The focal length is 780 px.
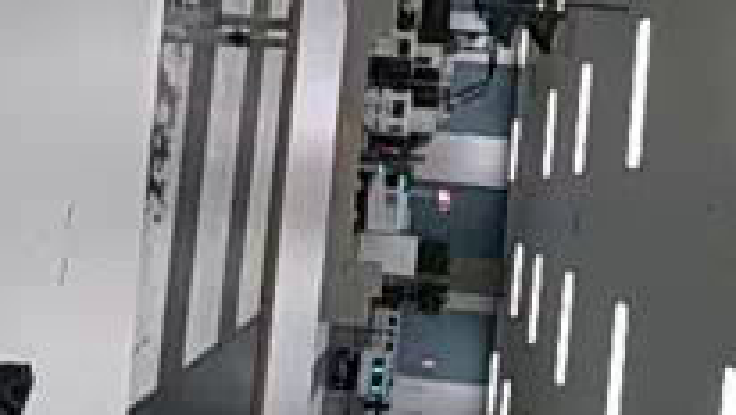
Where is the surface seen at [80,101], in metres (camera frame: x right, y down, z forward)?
(-0.191, -0.070, 0.500)

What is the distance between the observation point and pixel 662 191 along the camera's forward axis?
5.955m

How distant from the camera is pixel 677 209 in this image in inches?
221.04

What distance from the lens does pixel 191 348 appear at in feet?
11.399

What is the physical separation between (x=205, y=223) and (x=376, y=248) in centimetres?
773.5

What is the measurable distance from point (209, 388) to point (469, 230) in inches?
396.76

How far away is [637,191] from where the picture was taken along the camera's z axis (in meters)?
6.615

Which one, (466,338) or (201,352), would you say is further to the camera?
(466,338)

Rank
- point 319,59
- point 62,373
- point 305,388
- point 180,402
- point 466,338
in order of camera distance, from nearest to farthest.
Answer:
point 62,373 < point 319,59 < point 305,388 < point 180,402 < point 466,338

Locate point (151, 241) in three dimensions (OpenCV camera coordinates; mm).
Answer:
(-797, 123, 2828)

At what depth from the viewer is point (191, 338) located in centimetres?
345.4

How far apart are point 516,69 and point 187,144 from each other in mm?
11252

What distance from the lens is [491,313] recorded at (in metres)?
13.484

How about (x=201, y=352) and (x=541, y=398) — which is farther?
(x=541, y=398)

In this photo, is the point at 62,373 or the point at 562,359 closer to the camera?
the point at 62,373

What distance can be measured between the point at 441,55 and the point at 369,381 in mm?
5095

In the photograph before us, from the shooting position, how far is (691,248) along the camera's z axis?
521.9 centimetres

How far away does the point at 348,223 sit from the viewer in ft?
26.533

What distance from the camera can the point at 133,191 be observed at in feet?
1.990

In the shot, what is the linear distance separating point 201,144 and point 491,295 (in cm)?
1074.1

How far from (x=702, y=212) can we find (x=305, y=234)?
419.7 cm

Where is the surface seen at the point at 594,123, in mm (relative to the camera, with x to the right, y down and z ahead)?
(2451, -926, 8536)

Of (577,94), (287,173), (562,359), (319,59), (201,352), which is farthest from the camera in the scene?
(577,94)
